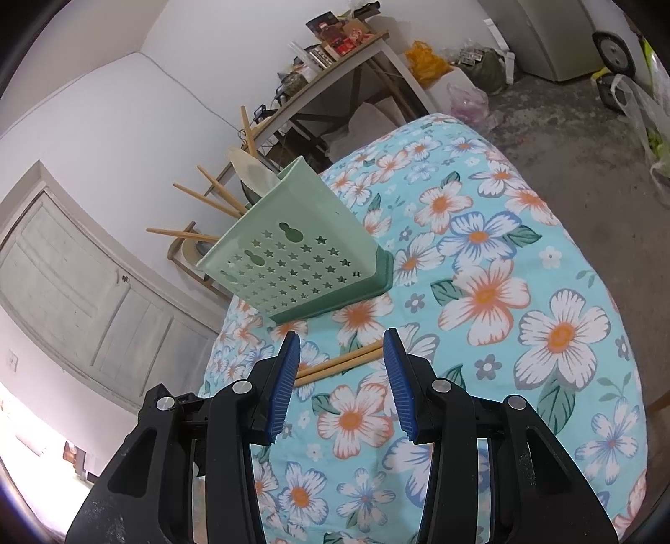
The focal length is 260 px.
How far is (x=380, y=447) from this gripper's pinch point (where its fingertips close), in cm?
8.8

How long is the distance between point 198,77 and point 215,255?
8.751 ft

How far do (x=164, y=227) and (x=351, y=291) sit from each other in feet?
5.619

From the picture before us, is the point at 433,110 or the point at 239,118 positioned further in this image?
the point at 239,118

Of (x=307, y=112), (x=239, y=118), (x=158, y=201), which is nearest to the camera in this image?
(x=158, y=201)

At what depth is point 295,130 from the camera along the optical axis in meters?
1.893

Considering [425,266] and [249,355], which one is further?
[249,355]

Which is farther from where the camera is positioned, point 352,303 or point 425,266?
point 352,303

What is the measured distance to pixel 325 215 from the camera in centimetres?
20.3

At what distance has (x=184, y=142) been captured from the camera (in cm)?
166.2

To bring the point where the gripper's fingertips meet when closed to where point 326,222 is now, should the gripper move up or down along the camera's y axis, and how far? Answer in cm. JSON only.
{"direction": "up", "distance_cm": 7.8}

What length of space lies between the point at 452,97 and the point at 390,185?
1.313 meters

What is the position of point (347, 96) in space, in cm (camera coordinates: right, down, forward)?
(3.9, -128.3, 152.6)

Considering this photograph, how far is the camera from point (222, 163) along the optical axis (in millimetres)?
1948

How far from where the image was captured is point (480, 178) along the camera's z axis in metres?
0.230

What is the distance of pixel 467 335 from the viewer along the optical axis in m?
0.159

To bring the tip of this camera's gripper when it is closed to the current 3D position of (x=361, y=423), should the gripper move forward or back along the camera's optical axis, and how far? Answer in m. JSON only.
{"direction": "forward", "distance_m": 0.041}

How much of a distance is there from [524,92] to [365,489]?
1984 mm

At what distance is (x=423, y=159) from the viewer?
1.032 feet

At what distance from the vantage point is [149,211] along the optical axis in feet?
4.399

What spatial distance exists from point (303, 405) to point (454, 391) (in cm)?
18.2

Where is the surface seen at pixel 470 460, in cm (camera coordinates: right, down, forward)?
(3.2, 4.6, 4.6)

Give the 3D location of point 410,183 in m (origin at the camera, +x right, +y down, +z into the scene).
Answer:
(0.085, -0.115, 0.300)

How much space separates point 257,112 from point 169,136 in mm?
982

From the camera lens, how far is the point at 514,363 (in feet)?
0.405

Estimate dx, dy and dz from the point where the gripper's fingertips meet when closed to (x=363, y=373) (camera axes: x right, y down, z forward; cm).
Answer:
(1.6, 4.4, 7.1)

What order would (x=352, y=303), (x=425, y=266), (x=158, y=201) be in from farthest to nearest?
(x=158, y=201), (x=352, y=303), (x=425, y=266)
